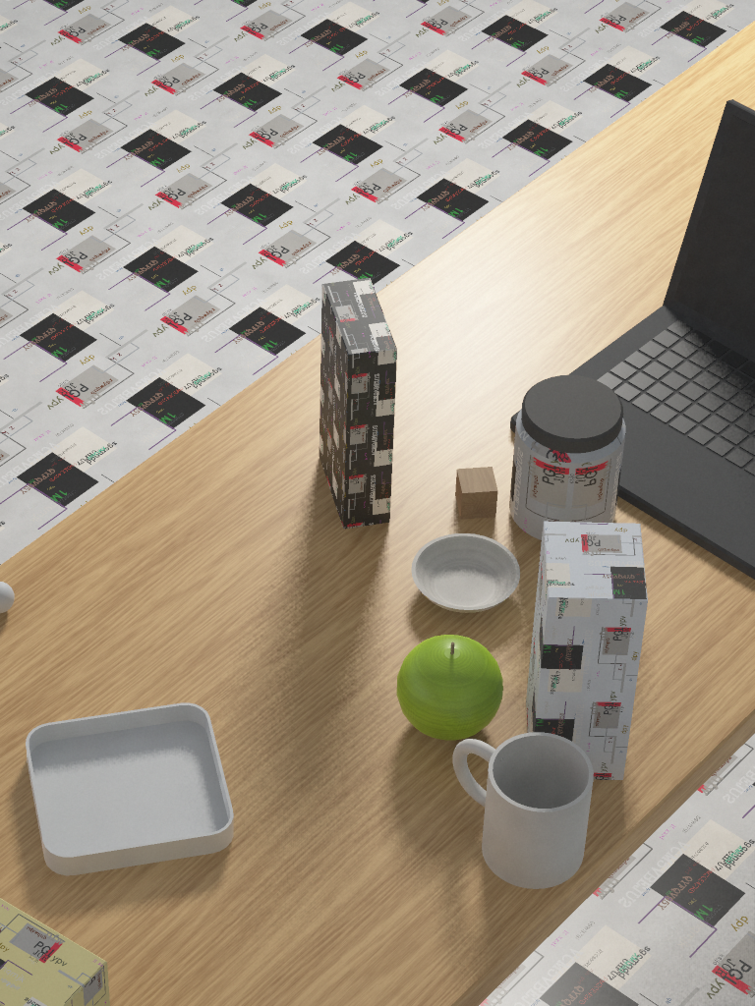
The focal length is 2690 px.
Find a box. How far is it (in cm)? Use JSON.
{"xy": [588, 639], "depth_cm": 181.0}
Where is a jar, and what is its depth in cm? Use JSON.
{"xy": [566, 454], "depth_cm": 201.7}
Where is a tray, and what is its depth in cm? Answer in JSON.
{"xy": [129, 789], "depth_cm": 188.7}
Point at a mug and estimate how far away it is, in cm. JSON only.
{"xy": [537, 783], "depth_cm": 186.5}
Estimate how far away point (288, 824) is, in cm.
187.2
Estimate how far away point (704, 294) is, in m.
2.253
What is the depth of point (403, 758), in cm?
191.9
